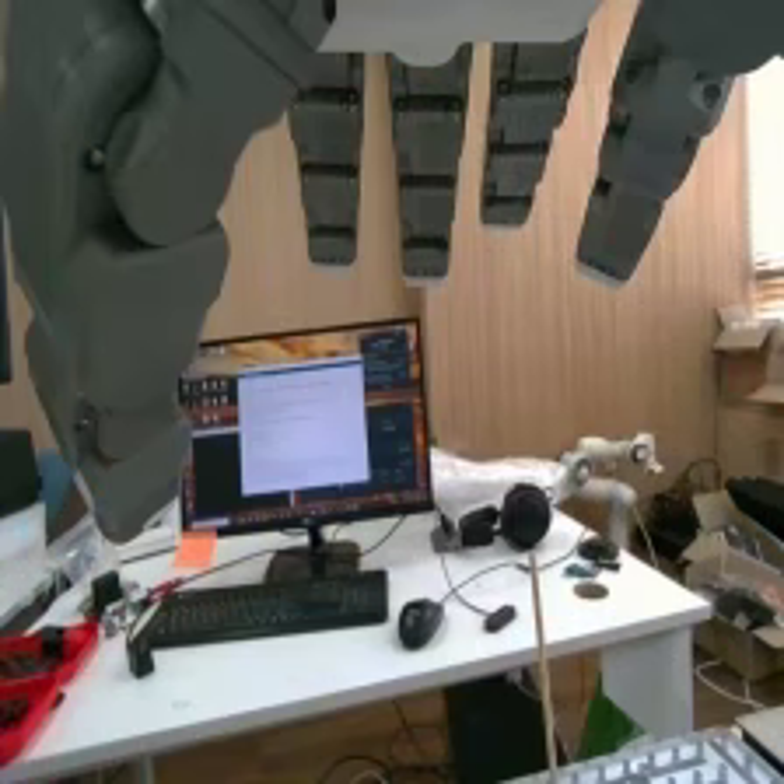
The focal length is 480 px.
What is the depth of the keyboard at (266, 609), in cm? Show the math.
True span ≈ 43.8 cm
Endpoints: (147, 623), (387, 596)
Span in pixels = √((387 - 147)² + (623 - 596)²) = 242 px
Depth = focal length × true span / span in pixels = 480 × 43.8 / 242 = 86.9 cm
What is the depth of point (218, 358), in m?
1.051
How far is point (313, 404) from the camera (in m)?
1.049
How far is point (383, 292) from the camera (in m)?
2.831
